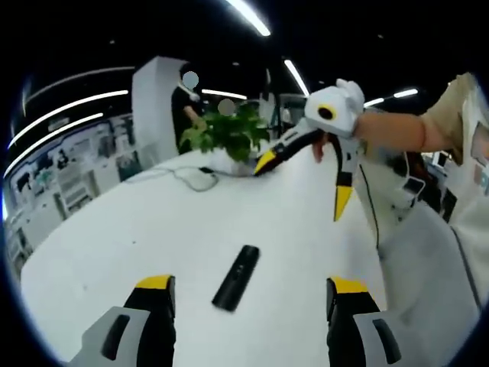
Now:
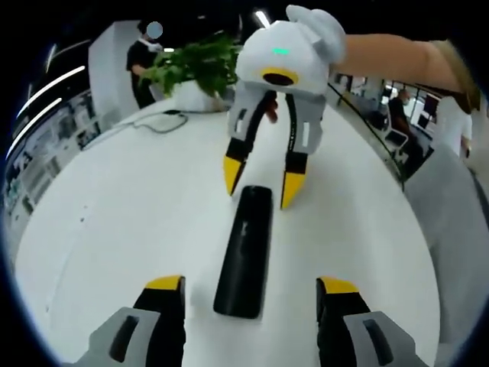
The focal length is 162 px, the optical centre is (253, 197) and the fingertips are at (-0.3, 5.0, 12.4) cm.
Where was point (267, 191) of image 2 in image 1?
[256, 249]
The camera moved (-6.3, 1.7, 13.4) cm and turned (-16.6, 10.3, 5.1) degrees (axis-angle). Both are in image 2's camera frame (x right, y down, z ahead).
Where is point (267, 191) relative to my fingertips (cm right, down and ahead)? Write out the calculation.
Match in image 1: (256, 249)
Lens distortion: small
With the camera's turn undone = (256, 249) rotated by (16.6, -10.3, -5.1) degrees = (229, 201)
Parallax in x = 229 - 267 = -38 px
Pixels from centre = 229 - 253 = -24 px
Depth = (focal length * move right - pixels from centre * move ahead) / parallax = (162 * (-6.3) - (-24) * 13.4) / (-38) = (-1020.6 - (-321.6)) / (-38) = -699 / (-38) = 18.4 cm
Right of the camera = (x - centre x) * depth / focal length = (267 - 253) * 18.4 / 162 = 1.6 cm
Down from the camera = (y - centre y) * depth / focal length = (191 - 197) * 18.4 / 162 = -0.7 cm
From the fingertips = (right, down, depth) - fingertips = (1.6, -0.7, 18.4) - (-0.3, 5.0, 12.4) = (1.9, -5.7, 6.0) cm
If I closed now, would that point be between the fingertips? no
